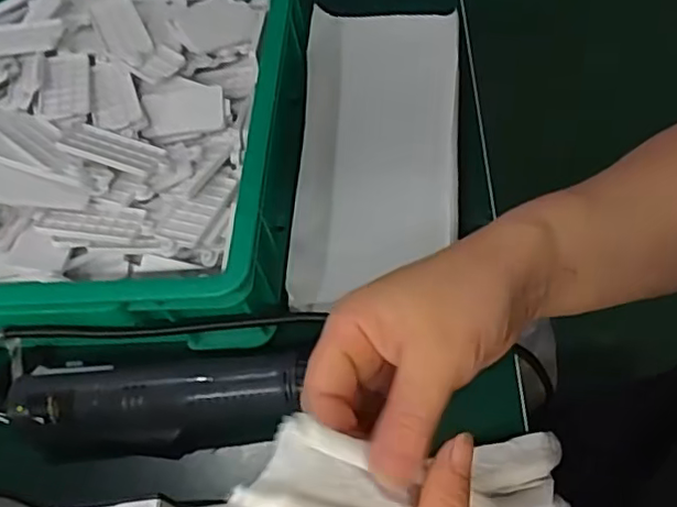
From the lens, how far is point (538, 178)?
1.927 m

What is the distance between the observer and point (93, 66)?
499 millimetres

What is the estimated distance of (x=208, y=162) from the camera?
17.88 inches

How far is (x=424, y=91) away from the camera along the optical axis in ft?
1.737

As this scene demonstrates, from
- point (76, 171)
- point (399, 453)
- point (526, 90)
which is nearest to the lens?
point (399, 453)

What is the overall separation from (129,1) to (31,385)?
29.3 centimetres

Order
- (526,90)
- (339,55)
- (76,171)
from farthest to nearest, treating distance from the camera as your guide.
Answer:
(526,90), (339,55), (76,171)

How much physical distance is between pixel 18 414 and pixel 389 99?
1.124 ft

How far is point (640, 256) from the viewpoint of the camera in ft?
1.023

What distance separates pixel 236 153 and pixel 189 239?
67 mm

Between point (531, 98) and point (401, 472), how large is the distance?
169.8 cm

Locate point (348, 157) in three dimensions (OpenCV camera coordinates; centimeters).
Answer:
(1.1, -7.1, 50.4)

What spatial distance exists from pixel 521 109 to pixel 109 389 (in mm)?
1612

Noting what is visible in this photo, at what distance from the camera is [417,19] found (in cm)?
56.5

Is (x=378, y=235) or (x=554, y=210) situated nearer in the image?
(x=554, y=210)

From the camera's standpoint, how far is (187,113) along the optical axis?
482 mm

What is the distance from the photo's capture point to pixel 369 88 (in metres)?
0.534

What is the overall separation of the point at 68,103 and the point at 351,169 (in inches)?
7.59

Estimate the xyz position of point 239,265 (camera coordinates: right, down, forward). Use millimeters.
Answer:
(-57, 9, 395)

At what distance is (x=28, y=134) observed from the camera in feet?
1.498

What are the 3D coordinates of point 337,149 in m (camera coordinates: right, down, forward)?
(0.002, -0.078, 0.507)

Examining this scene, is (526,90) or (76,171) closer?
(76,171)

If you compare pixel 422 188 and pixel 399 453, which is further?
pixel 422 188
